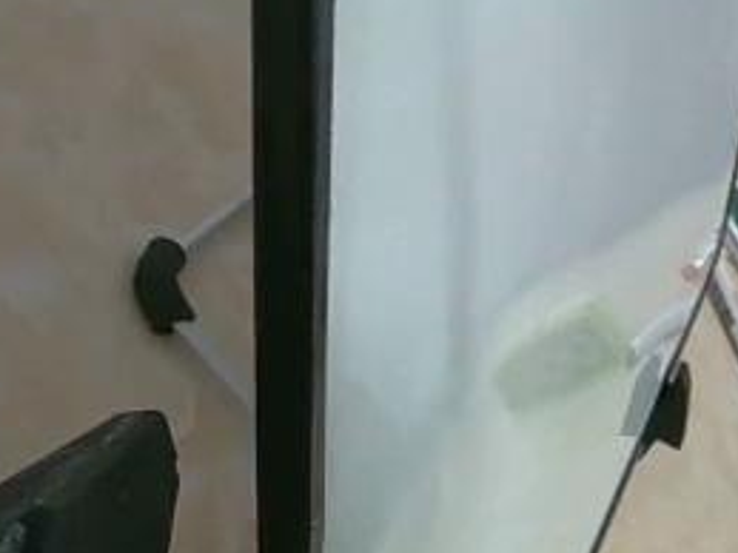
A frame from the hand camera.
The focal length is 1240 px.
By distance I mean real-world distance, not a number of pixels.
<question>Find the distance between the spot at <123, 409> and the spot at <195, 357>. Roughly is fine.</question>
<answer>3 cm</answer>
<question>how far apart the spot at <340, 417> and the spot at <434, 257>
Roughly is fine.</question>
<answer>3 cm</answer>
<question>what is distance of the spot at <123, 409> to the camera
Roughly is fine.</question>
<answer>29 cm</answer>
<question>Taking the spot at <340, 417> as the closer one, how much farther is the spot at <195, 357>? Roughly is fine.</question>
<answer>19 cm</answer>
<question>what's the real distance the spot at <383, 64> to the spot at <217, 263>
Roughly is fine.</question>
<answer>23 cm</answer>
